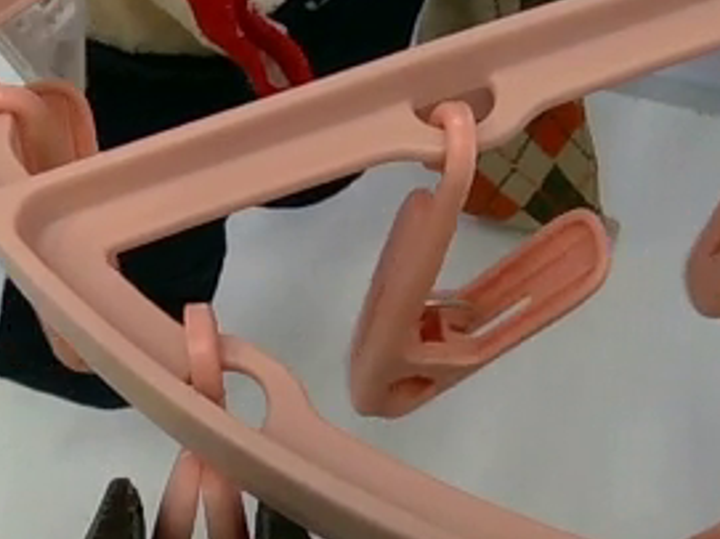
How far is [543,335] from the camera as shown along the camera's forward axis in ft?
1.689

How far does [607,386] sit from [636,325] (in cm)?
3.8

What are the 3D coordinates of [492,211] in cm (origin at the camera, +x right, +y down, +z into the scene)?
(6.2, -2.7, 51.9)

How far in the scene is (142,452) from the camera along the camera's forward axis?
0.484 meters

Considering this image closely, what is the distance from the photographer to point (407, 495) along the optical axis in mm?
103

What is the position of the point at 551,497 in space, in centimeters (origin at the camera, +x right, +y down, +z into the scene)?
(8.3, 10.1, 46.3)

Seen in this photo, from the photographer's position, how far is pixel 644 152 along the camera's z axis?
1.911 feet

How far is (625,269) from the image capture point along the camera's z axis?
0.537 metres

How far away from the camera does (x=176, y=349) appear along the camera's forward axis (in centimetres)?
10.9

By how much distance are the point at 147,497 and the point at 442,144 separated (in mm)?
383

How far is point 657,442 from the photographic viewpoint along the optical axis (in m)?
0.477

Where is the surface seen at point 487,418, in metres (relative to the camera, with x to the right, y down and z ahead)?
(0.058, 0.070, 0.488)

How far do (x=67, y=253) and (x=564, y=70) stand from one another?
0.059 meters

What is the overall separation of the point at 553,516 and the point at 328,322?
5.72 inches

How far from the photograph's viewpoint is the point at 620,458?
1.554 ft

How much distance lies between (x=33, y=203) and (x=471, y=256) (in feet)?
1.424

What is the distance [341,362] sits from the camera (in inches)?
20.05
